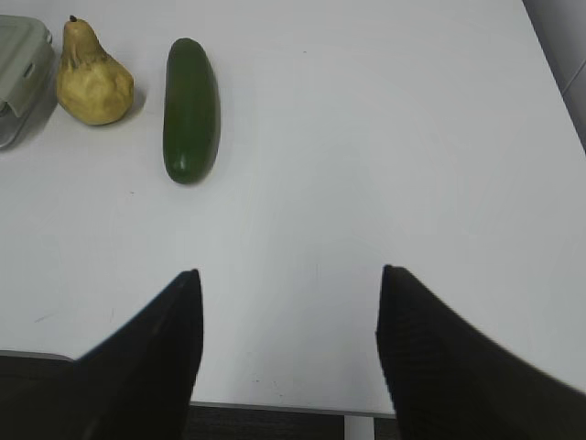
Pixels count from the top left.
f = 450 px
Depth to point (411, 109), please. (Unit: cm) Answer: Around 46.8 cm.
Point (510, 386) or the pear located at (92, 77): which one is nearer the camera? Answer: That's point (510, 386).
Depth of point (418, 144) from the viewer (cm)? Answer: Point (418, 144) sits about 44.1 cm away.
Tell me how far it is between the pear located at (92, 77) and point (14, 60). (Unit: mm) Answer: Approximately 72 mm.
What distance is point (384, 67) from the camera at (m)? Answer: Maybe 0.503 m.
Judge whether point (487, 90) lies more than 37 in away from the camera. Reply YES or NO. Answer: NO
